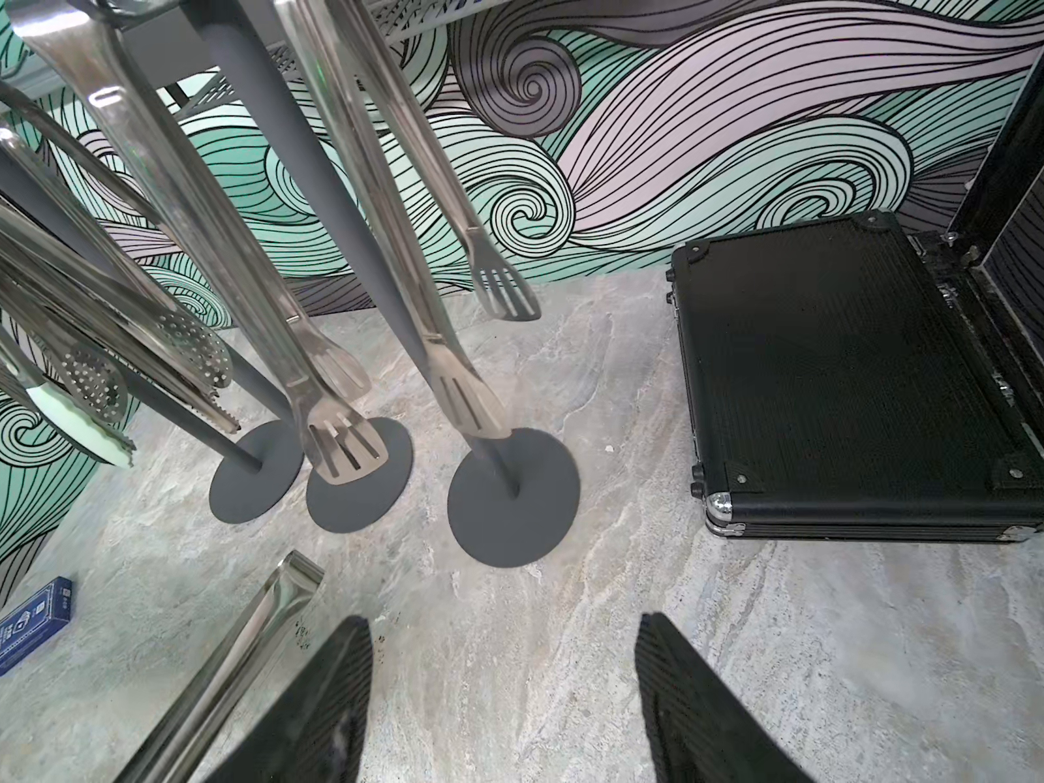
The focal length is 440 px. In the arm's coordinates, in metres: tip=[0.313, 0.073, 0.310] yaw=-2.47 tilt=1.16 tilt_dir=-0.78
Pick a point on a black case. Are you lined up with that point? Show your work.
Black case: at (859, 428)
Where the gripper would land if lowered vertically: (611, 734)
Error right in the image ≈ 0.221 m
Error up in the image ≈ 0.173 m
Image right, in the arm's axes = (cos(yaw), sin(yaw)) = (cos(-2.47), sin(-2.47)) = (-0.783, -0.622)
Image up, in the arm's axes = (-sin(yaw), cos(yaw)) = (0.622, -0.783)
Move = error right * image right + error up * image up = 0.221 * (-0.783, -0.622) + 0.173 * (0.622, -0.783) = (-0.065, -0.273) m
Target = tip + move = (0.313, 0.073) + (-0.065, -0.273) = (0.248, -0.200) m
Length of the move = sqrt((-0.065)^2 + (-0.273)^2) = 0.281 m
Lined up (within 0.02 m)? 0.281 >= 0.02, so no
